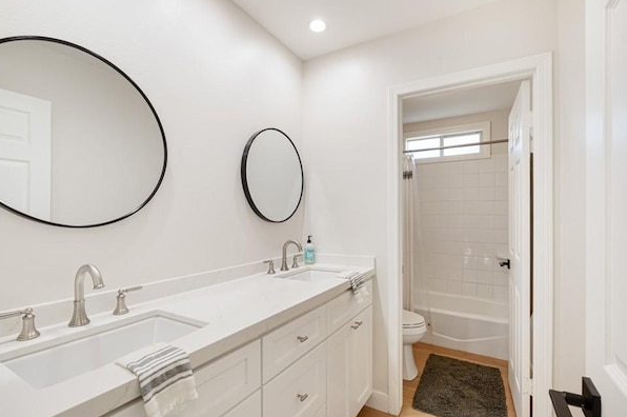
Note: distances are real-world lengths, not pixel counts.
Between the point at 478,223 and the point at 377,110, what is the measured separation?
208 cm

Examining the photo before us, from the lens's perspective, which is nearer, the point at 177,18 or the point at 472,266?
the point at 177,18

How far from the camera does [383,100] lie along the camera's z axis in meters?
2.09

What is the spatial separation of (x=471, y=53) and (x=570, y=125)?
74cm

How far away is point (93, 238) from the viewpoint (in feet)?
3.71

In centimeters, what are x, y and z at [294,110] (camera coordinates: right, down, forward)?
(-15, -77, 233)

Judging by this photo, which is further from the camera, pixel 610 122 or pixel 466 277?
pixel 466 277

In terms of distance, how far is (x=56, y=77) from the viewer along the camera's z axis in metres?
1.05

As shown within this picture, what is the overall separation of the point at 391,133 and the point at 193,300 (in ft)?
5.21

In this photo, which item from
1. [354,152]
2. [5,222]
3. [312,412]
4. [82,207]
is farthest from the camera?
[354,152]

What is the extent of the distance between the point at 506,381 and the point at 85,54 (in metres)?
3.32

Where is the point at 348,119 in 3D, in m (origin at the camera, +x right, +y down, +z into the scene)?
(0.26, -0.66, 2.22)

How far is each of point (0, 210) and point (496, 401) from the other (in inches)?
113

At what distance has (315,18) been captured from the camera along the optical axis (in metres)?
1.92

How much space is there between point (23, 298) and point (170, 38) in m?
1.24

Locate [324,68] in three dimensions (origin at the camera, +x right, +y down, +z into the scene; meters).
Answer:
(0.08, -1.09, 2.34)

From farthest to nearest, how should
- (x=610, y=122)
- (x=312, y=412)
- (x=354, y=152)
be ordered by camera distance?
1. (x=354, y=152)
2. (x=312, y=412)
3. (x=610, y=122)

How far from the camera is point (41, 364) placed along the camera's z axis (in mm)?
883

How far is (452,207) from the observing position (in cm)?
353

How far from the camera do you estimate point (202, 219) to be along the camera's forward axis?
1.57 m

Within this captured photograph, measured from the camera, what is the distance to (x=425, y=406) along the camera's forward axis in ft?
6.72

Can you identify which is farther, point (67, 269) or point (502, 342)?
point (502, 342)

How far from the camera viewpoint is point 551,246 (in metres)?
1.58
